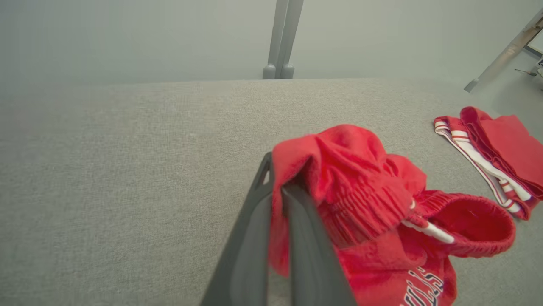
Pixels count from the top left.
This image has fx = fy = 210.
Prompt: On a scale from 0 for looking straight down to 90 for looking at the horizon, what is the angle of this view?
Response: About 40°

